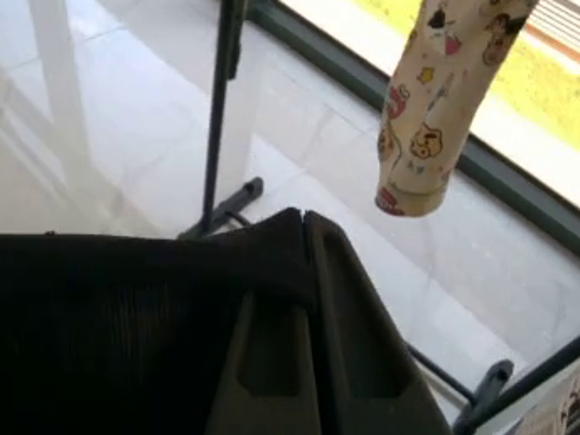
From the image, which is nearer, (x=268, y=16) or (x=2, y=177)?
(x=2, y=177)

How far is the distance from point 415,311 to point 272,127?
23.28 inches

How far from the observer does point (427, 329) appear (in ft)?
3.803

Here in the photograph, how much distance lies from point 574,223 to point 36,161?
127.5 centimetres

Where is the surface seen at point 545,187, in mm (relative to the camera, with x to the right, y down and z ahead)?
(629, -71, 1387)

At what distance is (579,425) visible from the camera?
861 mm

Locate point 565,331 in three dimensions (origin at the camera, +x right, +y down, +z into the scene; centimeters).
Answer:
(60.3, 25.1, 121.7)

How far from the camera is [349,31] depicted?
60.30 inches

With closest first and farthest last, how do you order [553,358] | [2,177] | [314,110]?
[553,358]
[2,177]
[314,110]

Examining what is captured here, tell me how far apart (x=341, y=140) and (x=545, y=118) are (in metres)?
0.484

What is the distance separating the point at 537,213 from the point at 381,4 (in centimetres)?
65.8

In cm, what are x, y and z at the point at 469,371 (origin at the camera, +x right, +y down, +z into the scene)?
(36.5, 31.6, 112.0)

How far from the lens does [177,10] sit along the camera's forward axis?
5.331ft

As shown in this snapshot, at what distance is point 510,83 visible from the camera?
135.2cm

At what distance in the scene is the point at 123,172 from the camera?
4.122ft

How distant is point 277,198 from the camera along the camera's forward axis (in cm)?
129.8

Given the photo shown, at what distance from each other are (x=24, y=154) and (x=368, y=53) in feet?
3.049

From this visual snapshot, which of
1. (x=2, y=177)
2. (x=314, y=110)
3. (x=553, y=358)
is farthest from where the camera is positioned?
(x=314, y=110)

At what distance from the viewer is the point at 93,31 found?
1.503 metres

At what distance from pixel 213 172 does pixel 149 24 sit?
698 mm

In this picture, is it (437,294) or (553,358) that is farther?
(437,294)

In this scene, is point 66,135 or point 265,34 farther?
point 265,34

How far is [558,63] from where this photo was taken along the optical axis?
1.262 metres
